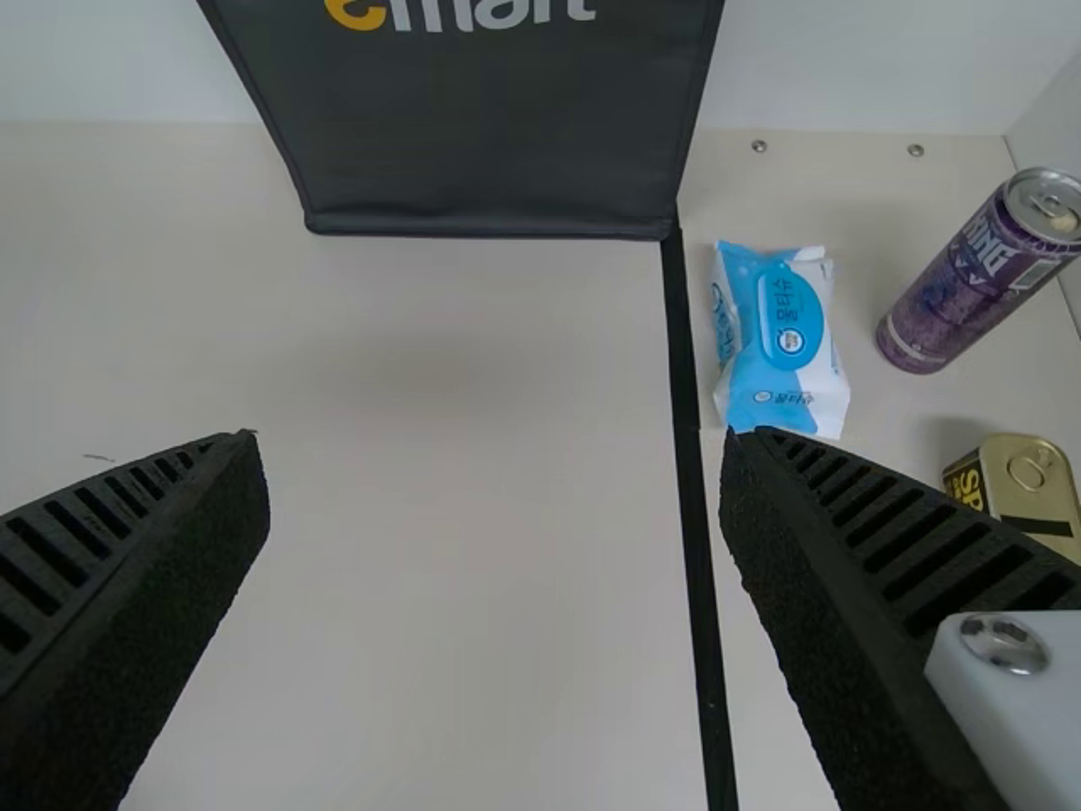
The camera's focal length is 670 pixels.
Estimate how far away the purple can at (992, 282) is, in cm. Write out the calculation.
Physical size: about 5.8 cm
Edges: (955, 236), (1015, 309)
Size in pixels = sqrt((1015 - 955)^2 + (309 - 236)^2) = 94 px
Distance = focal length * physical size / size in pixels = 670 * 5.8 / 94 = 41.3 cm
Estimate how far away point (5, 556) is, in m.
0.076
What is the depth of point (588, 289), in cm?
52.0
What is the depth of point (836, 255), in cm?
54.2
